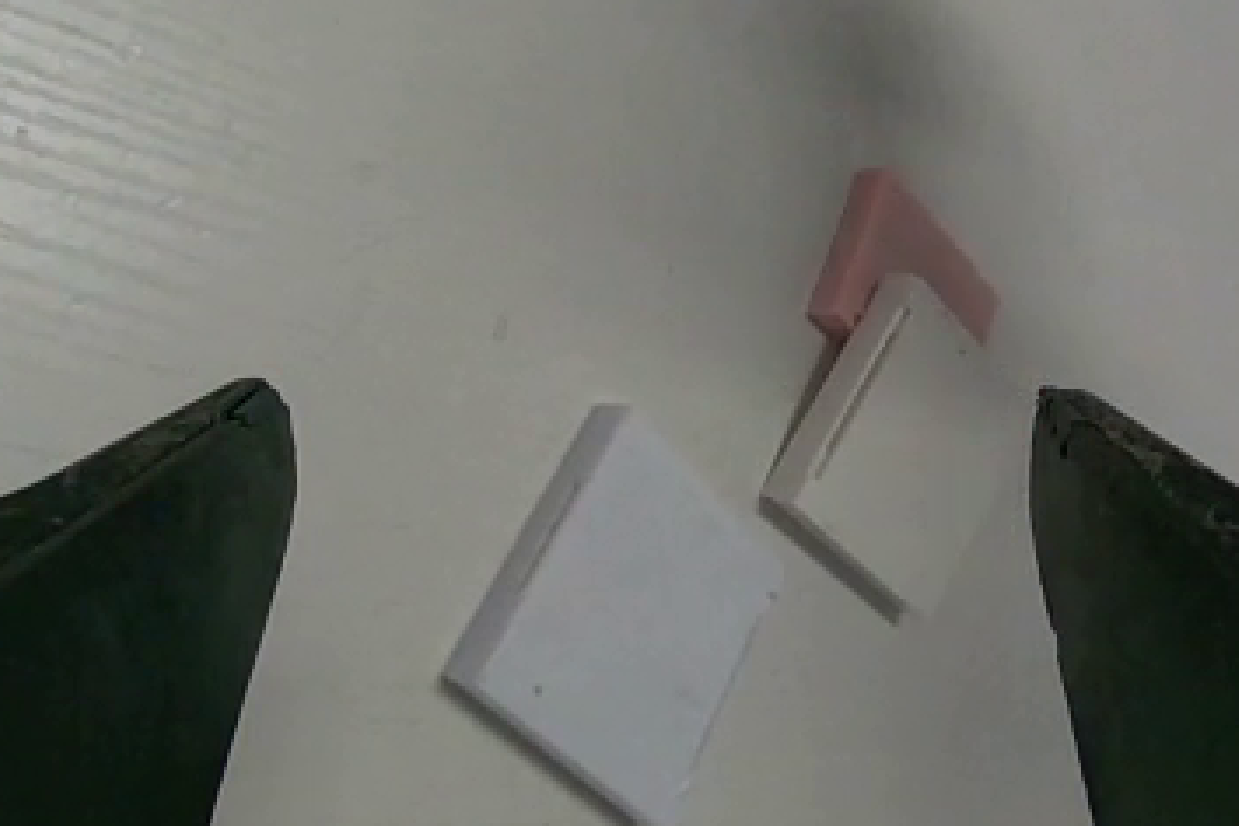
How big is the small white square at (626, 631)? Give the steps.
Physical size ≈ 7.6 cm
Opposite edges: (554, 759), (706, 491)
Apparent size = √((706 − 554)² + (759 − 491)²) = 308 px
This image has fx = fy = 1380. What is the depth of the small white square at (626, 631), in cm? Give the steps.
Distance from the camera = focal length × physical size ÷ apparent size = 1380 × 7.6 ÷ 308 = 34.1 cm
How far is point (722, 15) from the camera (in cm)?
37.6
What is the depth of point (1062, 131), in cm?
51.3
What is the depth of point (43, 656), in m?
0.095
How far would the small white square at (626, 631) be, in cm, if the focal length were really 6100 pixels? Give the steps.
Distance from the camera = focal length × physical size ÷ apparent size = 6100 × 7.6 ÷ 308 = 150.5 cm
